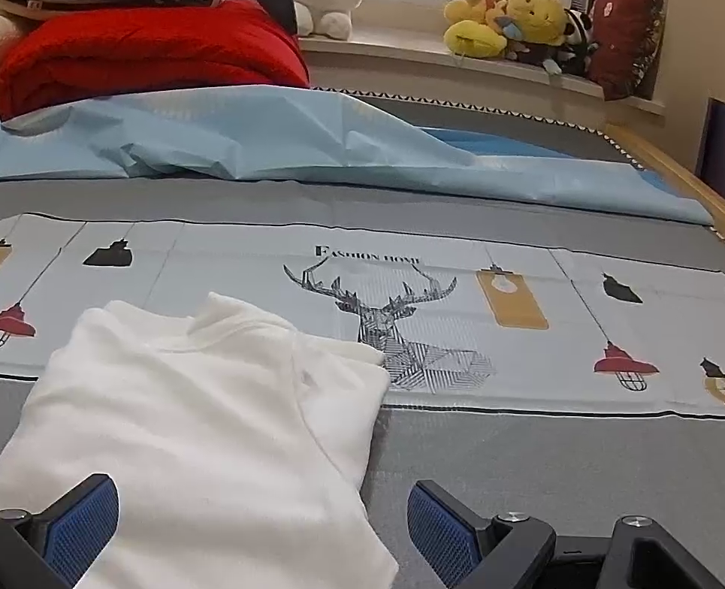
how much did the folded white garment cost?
can't tell from the photo
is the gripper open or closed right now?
it's open
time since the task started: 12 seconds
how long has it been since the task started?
12 seconds
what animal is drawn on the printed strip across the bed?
it has a line-drawn deer with big antlers on it.
Check if the spot at pixel <307, 338> is closer to camera than the spot at pixel <269, 388>. Return a boolean.
false
Give me the direct distance from the spot at pixel <56, 545> to the crumpled light-blue sheet @ <232, 144>. Measure in m.
around 0.84 m
The crumpled light-blue sheet @ <232, 144> is less than 1.9 m from camera, true? Return a boolean.
true
